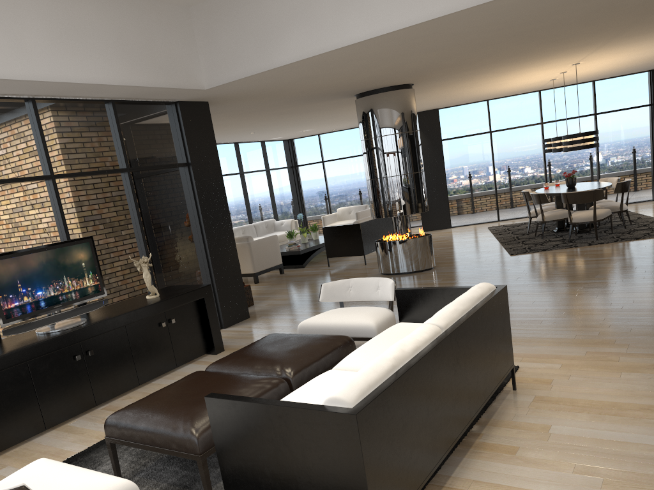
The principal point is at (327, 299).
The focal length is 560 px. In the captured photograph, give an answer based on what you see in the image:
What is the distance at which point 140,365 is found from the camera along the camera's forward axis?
206 inches

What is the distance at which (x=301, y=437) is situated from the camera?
2304 millimetres

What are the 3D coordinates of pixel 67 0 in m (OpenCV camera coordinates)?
(-2.18, -2.51, 4.74)

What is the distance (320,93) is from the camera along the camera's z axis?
25.0ft

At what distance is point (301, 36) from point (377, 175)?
3345 mm

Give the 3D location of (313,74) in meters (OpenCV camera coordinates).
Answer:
(-0.15, -2.46, 6.16)

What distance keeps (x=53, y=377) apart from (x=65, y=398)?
21 centimetres

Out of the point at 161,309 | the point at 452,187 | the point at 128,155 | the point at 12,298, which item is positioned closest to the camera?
the point at 12,298

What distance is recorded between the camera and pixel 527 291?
21.2 feet

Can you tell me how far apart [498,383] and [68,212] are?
4.25 meters

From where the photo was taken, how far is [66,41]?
4.72 meters

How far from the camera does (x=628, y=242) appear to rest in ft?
27.4

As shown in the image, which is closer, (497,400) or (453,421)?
(453,421)

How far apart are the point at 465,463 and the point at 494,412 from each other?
2.14 feet

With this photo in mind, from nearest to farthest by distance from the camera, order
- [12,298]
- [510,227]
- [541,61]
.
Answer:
[12,298]
[541,61]
[510,227]

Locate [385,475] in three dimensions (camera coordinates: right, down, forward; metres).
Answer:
(0.24, 0.72, 2.31)

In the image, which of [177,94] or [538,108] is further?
[538,108]

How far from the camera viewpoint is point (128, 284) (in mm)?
5972

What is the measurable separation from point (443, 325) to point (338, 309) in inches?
87.7

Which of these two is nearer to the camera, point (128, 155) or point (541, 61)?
point (128, 155)

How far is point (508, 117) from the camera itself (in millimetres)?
12580

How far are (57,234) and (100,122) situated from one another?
4.16ft

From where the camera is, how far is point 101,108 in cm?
573
